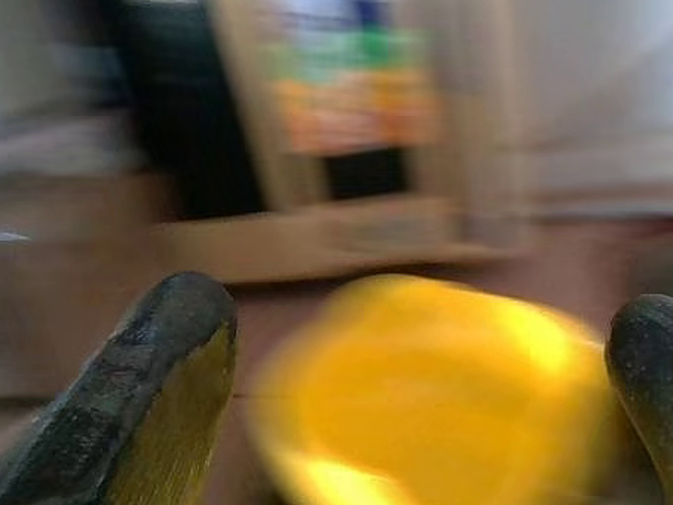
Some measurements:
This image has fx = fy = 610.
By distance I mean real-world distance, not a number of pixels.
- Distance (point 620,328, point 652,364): 1.2 cm
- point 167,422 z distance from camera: 7.1 cm
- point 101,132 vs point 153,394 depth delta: 25.4 cm
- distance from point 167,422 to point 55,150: 26.9 cm
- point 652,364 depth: 8.4 cm
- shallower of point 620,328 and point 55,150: Point 620,328
